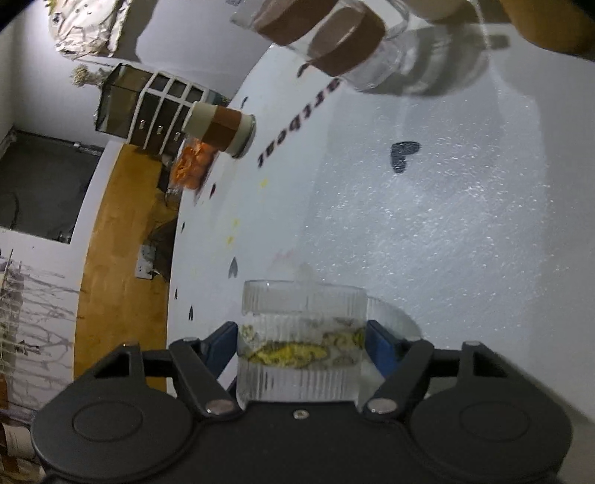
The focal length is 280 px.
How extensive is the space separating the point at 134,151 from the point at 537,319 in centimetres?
177.6

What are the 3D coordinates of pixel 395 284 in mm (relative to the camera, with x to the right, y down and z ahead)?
(54, 15, 156)

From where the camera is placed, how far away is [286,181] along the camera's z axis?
11.08 inches

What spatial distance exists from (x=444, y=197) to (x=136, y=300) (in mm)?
1310

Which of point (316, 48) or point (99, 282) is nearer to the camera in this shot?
point (316, 48)

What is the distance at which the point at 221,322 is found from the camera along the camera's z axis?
1.149 feet

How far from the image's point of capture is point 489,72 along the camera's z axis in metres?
0.114

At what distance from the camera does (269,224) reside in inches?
11.55

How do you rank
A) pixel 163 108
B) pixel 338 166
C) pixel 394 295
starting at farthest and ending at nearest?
1. pixel 163 108
2. pixel 338 166
3. pixel 394 295

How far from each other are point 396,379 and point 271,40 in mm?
228

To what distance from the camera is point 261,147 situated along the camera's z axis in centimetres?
35.7

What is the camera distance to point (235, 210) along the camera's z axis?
384 mm

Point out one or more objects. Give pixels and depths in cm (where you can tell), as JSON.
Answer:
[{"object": "paper cup", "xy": [221, 129], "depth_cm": 38.9}, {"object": "clear ribbed glass cup", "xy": [301, 339]}]

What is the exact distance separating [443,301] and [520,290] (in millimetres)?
43

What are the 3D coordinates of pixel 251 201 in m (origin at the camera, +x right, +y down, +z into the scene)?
(-0.066, -0.073, 0.344)

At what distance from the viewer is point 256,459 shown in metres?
0.041

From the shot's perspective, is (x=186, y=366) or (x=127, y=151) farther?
(x=127, y=151)

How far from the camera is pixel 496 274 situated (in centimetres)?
10.8
